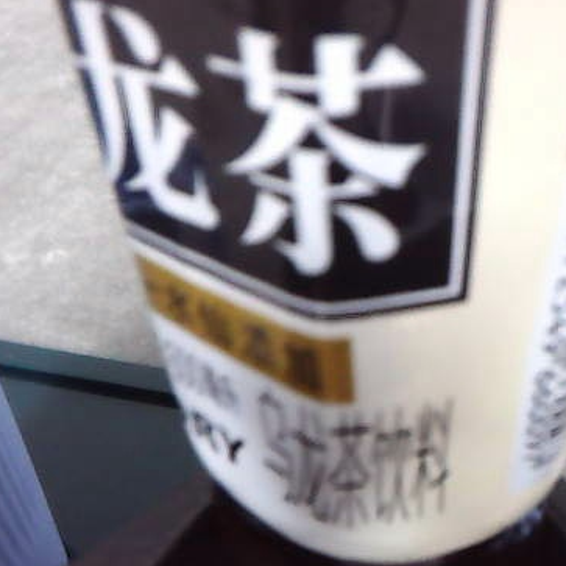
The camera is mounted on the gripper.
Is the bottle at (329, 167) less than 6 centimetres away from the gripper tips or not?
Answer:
no
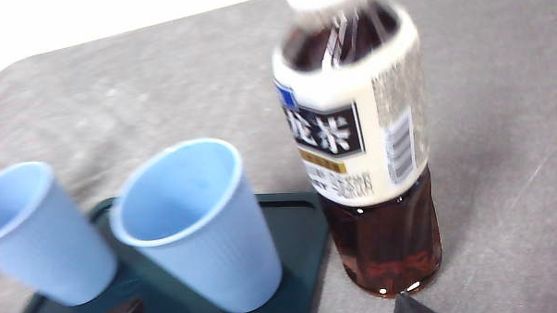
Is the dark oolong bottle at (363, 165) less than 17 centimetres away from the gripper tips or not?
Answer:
yes
